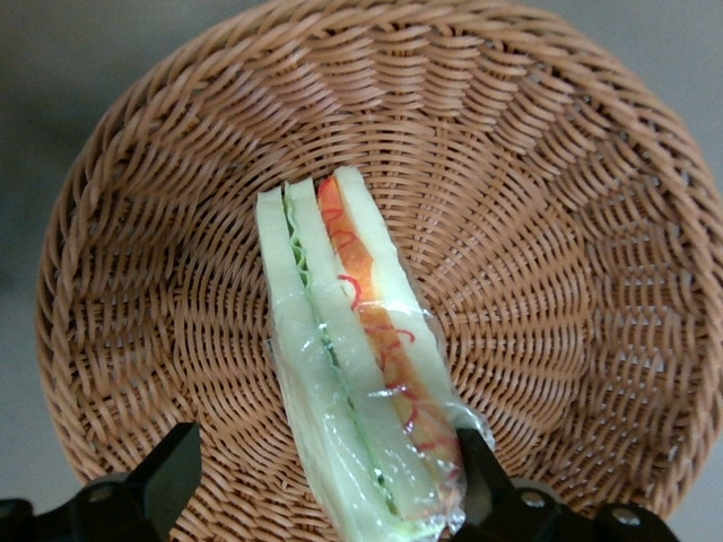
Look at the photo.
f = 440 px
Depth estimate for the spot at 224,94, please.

17.1 centimetres

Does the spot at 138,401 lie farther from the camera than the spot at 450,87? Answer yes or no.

yes

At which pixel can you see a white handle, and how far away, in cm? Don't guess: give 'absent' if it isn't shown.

absent

